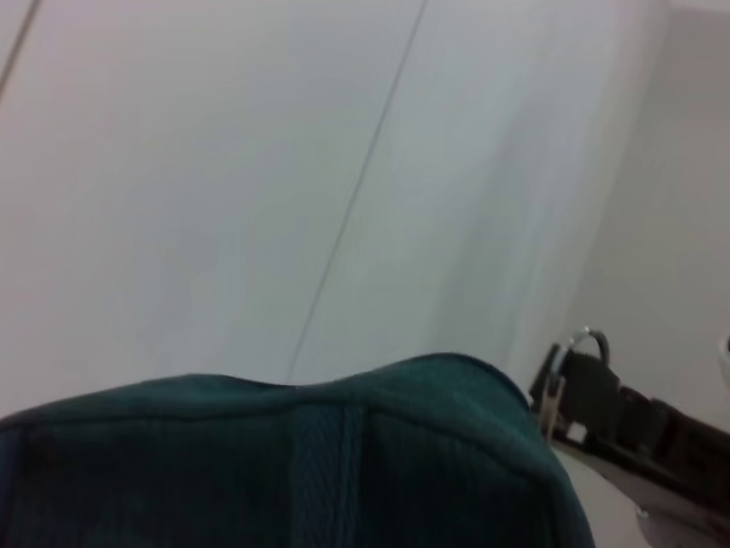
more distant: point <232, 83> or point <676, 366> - point <676, 366>
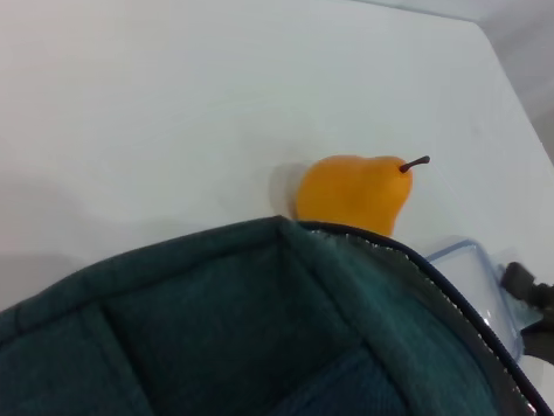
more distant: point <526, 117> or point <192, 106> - point <526, 117>
